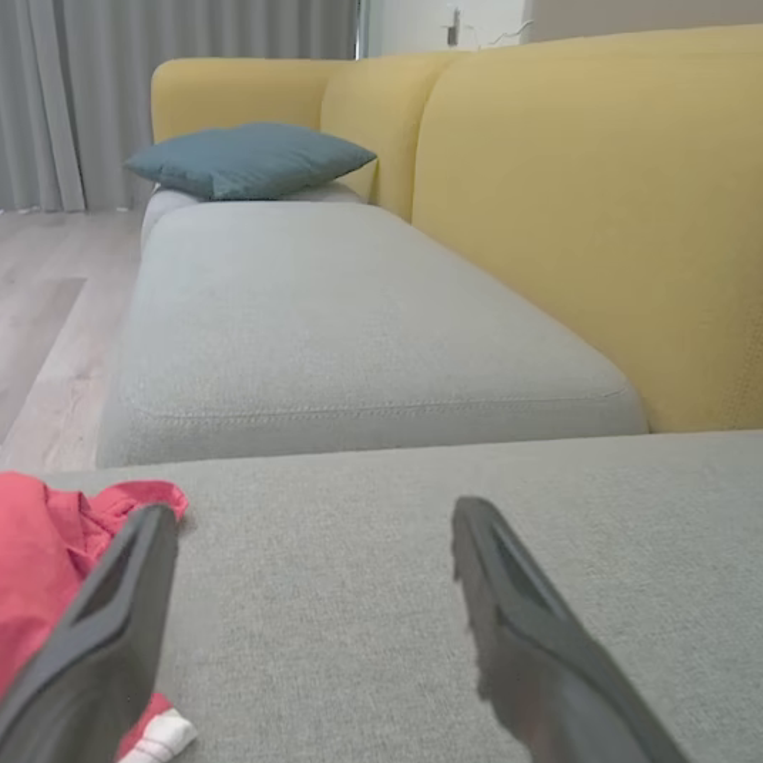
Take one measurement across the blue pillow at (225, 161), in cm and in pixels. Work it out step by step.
Real span ~ 63.1 cm
Endpoints: (127, 161), (369, 161)
Apparent span = 369 - 127 = 242 px
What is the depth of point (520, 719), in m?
0.082
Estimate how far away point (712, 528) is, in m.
0.398
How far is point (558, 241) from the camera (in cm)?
96.0
